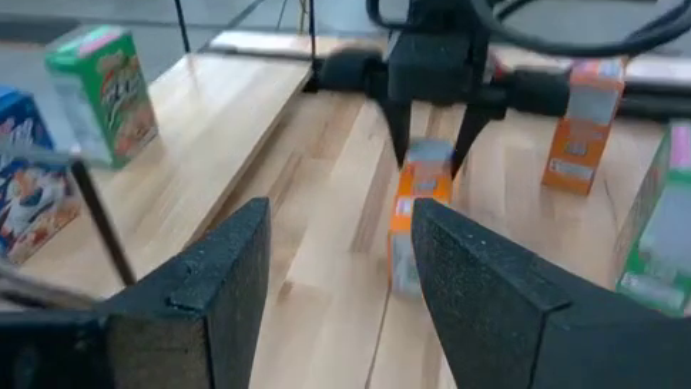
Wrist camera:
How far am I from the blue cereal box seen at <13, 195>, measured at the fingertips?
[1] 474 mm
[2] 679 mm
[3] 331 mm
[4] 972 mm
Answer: [3] 331 mm
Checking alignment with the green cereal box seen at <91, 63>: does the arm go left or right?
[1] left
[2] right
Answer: [1] left
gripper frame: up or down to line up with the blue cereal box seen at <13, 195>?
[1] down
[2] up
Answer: [1] down
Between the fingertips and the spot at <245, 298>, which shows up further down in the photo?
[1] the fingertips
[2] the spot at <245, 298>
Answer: [2] the spot at <245, 298>
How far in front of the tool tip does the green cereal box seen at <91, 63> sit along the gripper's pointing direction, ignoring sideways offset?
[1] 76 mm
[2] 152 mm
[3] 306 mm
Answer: [3] 306 mm
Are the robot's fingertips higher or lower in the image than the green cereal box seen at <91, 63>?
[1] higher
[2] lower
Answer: [2] lower
